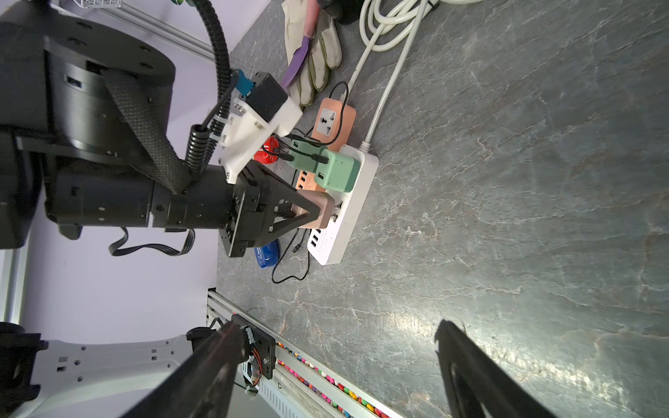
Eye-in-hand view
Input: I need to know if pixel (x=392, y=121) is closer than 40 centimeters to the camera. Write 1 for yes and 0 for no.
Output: 1
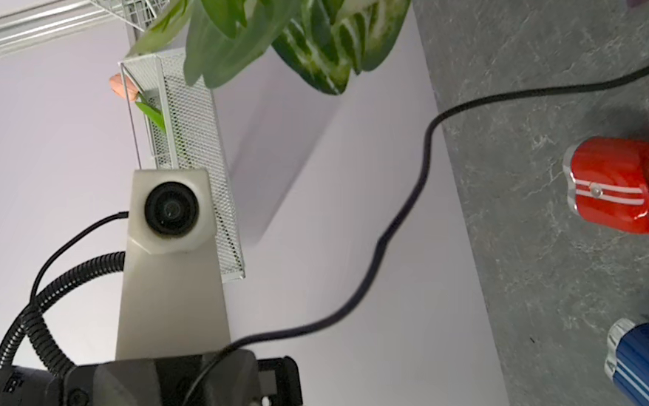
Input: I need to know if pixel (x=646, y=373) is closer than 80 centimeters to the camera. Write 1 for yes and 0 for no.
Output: 1
